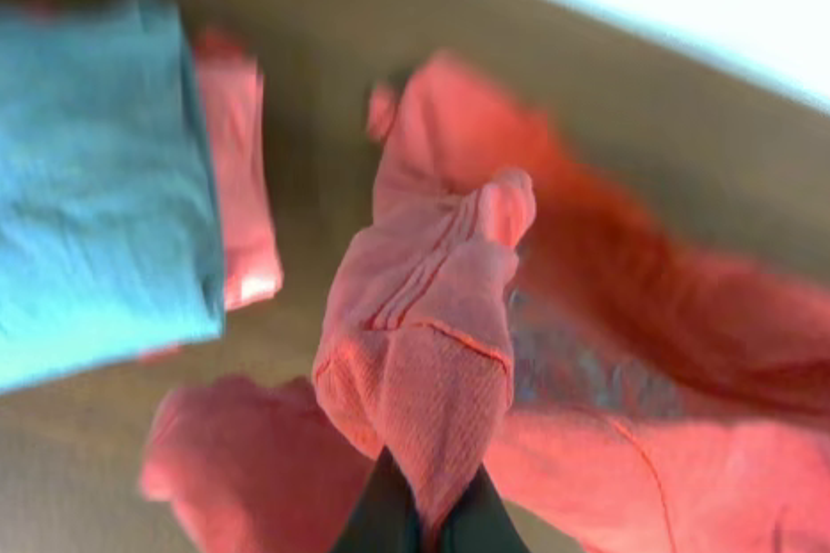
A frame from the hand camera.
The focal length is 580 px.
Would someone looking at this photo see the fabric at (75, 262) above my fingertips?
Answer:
yes
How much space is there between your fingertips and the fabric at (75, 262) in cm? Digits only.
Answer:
30.9
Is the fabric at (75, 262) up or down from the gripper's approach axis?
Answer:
down
